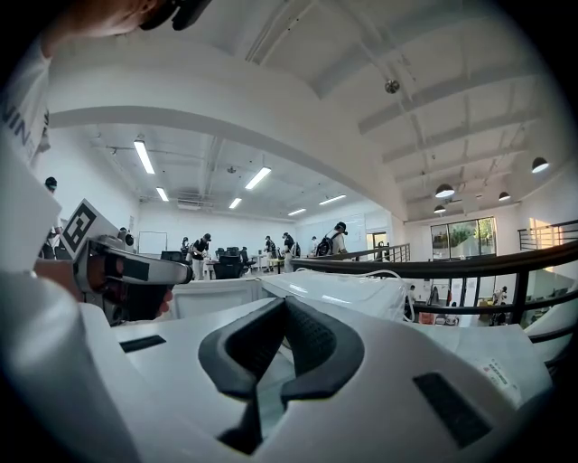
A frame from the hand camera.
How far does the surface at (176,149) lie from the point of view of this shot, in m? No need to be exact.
2.49 m.
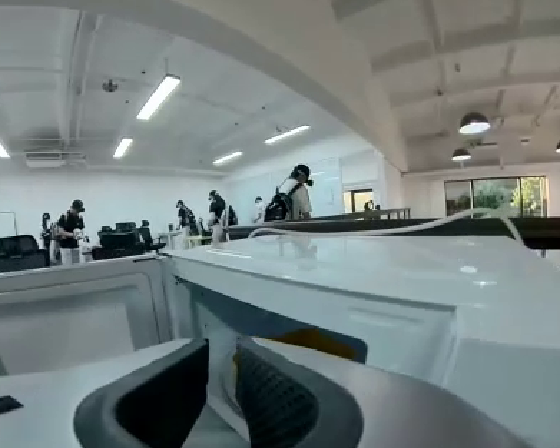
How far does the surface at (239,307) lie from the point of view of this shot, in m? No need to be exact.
0.41 m.
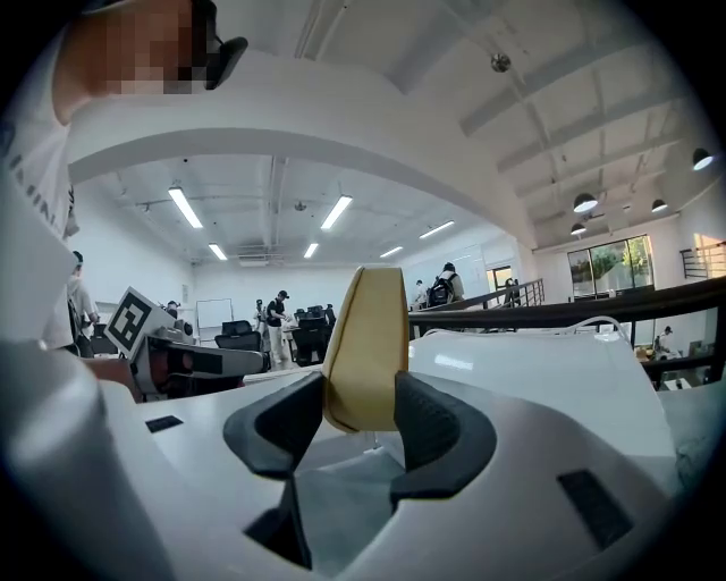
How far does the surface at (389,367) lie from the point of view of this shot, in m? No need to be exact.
0.09 m.
